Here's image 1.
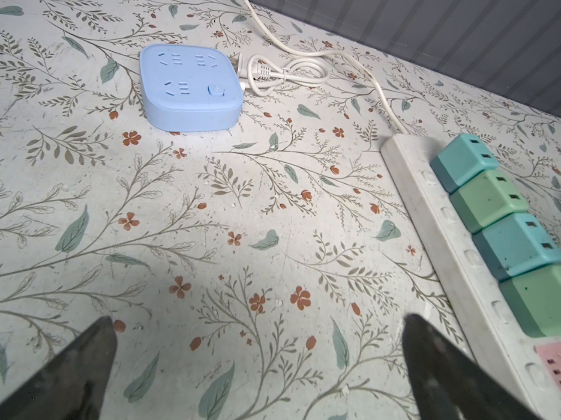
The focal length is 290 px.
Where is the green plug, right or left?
Right.

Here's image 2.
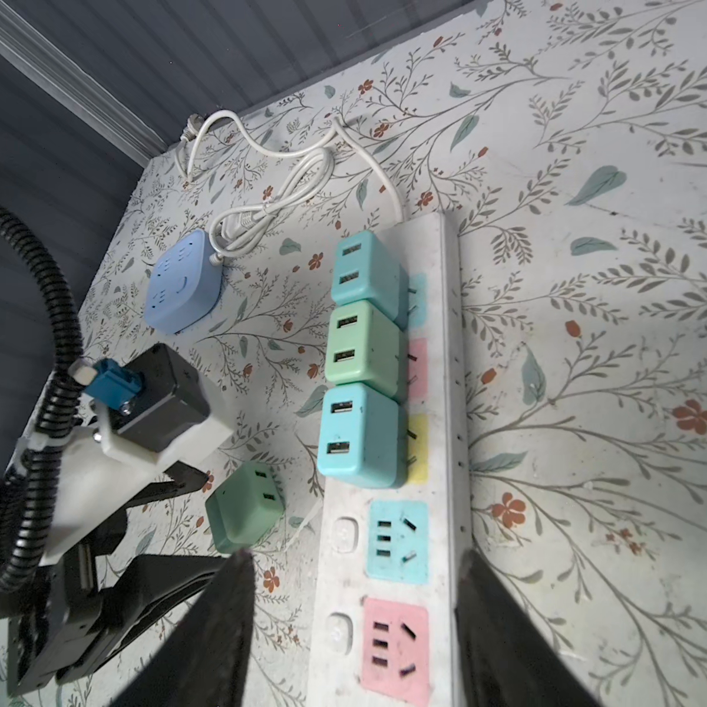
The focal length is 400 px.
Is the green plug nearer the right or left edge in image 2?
Left.

